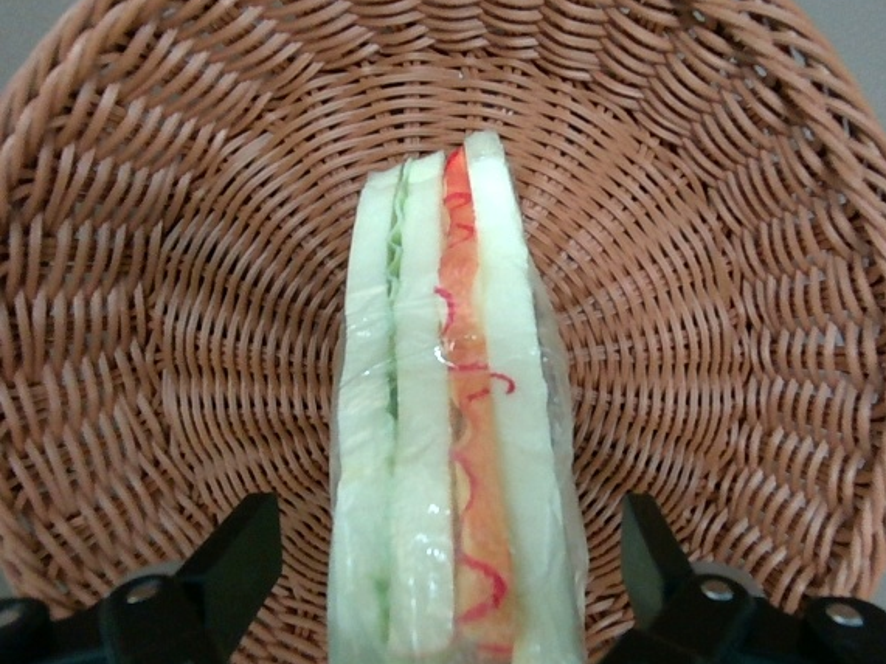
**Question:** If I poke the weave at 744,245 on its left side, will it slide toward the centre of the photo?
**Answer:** no

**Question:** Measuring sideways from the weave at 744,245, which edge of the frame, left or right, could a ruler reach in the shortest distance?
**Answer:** right

